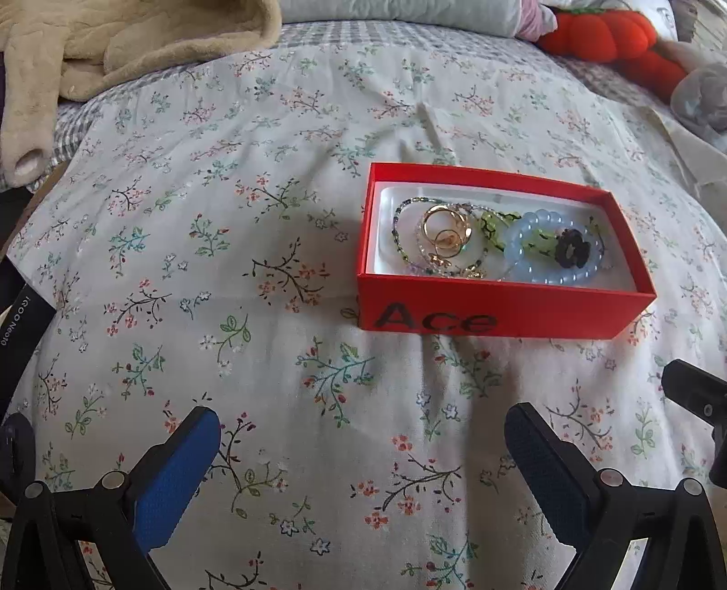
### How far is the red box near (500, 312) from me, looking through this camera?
17.3 centimetres, roughly.

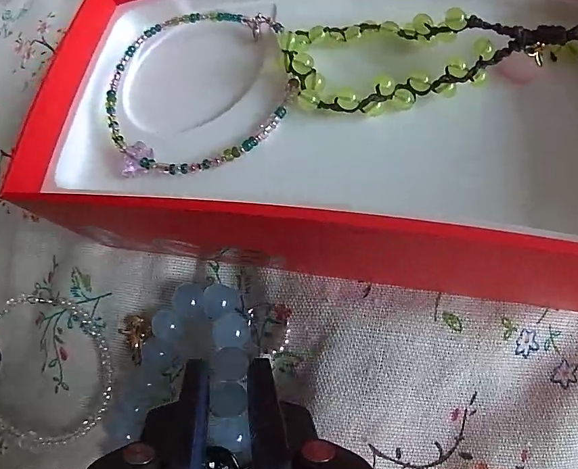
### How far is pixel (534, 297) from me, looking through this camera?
10.0 centimetres, roughly.

